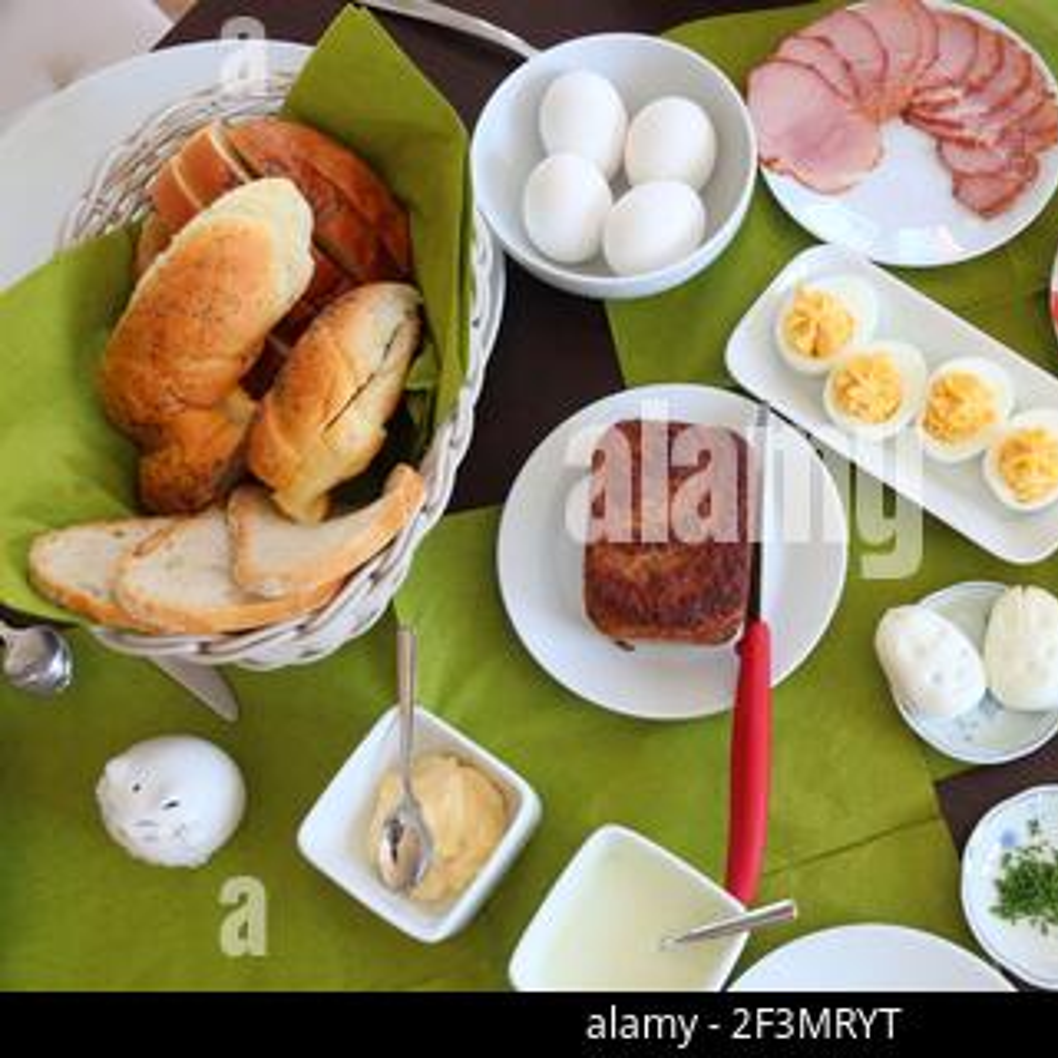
Prompt: What distance is the small white bowl at (636, 87) from the camera at? In cm, please. Roughly is fine.
Response: 126

Prompt: Estimate the camera's range to the metal spoon at (408, 814). In cm, please. Roughly is fine.
Response: 109

Prompt: Camera distance of the white plate at (904, 454)? In cm, please. Roughly is fine.
Response: 120

